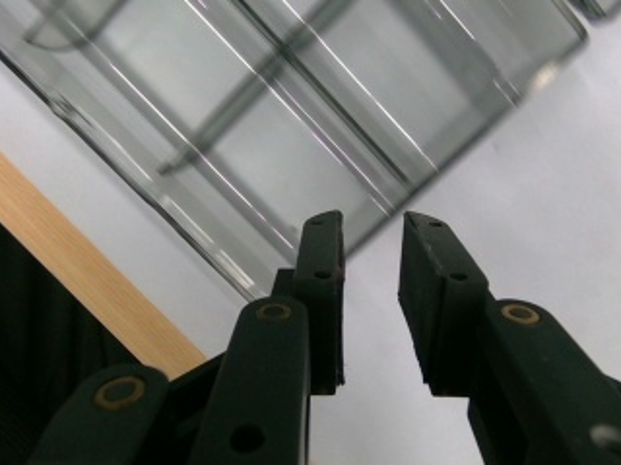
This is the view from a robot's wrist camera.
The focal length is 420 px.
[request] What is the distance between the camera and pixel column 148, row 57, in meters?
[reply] about 0.16 m
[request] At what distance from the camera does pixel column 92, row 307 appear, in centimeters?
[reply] about 21 cm
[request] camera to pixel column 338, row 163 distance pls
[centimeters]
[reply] about 17 cm
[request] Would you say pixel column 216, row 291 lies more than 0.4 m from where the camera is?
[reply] nope
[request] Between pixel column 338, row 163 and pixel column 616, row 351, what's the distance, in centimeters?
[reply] about 15 cm
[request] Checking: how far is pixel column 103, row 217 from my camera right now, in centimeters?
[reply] about 18 cm
